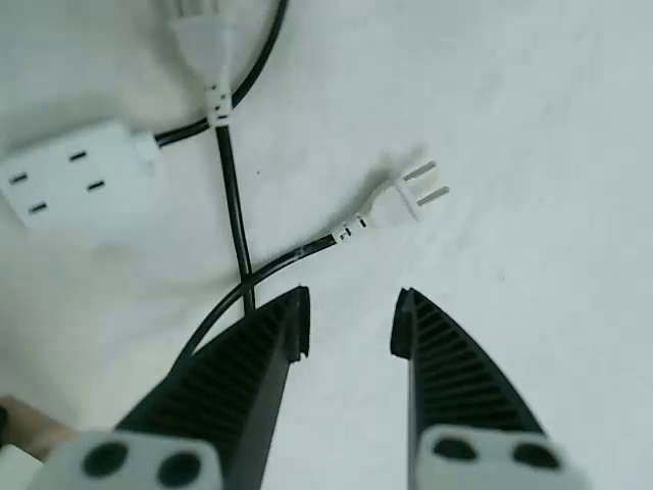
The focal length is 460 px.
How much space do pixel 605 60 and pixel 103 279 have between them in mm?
236

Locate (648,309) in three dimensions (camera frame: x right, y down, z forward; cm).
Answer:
(17.3, 3.8, 24.5)

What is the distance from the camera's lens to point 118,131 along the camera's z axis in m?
0.180

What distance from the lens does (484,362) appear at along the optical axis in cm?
9.9

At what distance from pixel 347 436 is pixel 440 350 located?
6.28 inches

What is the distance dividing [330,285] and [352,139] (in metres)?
0.067

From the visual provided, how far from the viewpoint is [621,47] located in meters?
0.202

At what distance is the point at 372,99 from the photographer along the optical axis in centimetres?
19.2

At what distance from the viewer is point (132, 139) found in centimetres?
18.2

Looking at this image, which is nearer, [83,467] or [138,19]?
[83,467]

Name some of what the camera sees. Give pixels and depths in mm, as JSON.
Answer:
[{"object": "socket", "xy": [65, 184], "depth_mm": 182}, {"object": "loose plug", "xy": [414, 194], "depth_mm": 207}]

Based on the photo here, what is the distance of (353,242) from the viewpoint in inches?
8.25

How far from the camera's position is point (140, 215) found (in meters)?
0.192

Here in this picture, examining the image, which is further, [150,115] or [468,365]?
[150,115]

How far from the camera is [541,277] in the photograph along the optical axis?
229 millimetres

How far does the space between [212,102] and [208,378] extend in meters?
0.122

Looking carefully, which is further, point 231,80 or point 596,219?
point 596,219

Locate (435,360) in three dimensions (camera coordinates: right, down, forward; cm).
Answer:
(2.5, 2.6, 10.0)
